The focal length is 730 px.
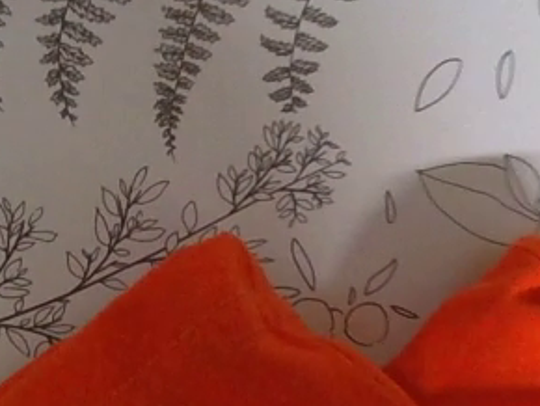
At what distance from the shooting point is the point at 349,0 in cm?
13.5

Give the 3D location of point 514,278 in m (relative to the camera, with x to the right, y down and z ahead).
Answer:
(0.039, 0.012, 0.116)

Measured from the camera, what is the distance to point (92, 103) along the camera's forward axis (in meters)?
0.126

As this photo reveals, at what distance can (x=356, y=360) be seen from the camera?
0.110 metres

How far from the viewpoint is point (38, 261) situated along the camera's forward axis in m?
0.123

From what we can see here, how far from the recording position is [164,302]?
111 millimetres

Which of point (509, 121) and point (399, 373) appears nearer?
point (399, 373)

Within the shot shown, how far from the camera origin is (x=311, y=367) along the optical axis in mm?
109

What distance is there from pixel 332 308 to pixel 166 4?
0.061 m

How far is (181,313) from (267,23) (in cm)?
5.5

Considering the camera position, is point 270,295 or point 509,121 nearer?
point 270,295

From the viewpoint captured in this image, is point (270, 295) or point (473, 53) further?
point (473, 53)

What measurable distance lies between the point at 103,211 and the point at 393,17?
63mm

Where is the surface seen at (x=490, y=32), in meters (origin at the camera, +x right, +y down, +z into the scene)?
(0.041, -0.032, 0.139)

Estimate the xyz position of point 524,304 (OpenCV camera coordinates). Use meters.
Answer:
(0.040, 0.016, 0.114)

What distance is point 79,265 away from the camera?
124mm

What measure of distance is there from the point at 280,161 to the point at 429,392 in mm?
47

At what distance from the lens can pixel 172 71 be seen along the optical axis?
0.422 ft

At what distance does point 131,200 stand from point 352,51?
0.158 ft

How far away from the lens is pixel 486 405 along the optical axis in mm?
115
